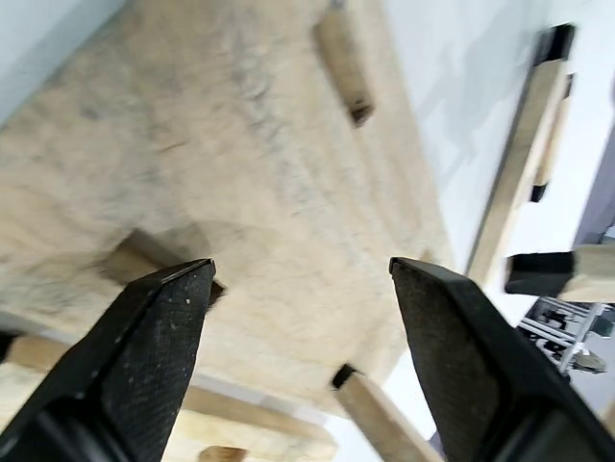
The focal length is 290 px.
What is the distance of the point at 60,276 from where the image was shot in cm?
7.8

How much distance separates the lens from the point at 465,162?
23.8 centimetres

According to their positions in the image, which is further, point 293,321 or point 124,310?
point 293,321

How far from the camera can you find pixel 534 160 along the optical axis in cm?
26.3

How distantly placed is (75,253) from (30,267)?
1.1cm

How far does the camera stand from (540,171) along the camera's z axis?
12.52 inches

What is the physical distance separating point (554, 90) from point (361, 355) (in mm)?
265

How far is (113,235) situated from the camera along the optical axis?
0.080m

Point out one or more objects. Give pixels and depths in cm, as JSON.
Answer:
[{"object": "board", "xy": [240, 163], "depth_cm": 10.0}]

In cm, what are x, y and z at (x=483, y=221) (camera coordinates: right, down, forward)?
(17.7, -2.7, 28.8)

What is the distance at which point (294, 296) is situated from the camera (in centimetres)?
14.2

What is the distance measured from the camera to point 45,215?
0.235ft

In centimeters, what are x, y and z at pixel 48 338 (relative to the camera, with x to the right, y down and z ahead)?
(-7.5, 2.6, 8.5)

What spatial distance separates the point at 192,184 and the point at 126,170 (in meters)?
0.018

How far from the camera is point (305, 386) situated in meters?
0.176

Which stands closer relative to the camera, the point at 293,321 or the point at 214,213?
the point at 214,213

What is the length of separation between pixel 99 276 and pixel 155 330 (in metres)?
0.033

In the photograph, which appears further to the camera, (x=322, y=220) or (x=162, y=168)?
(x=322, y=220)
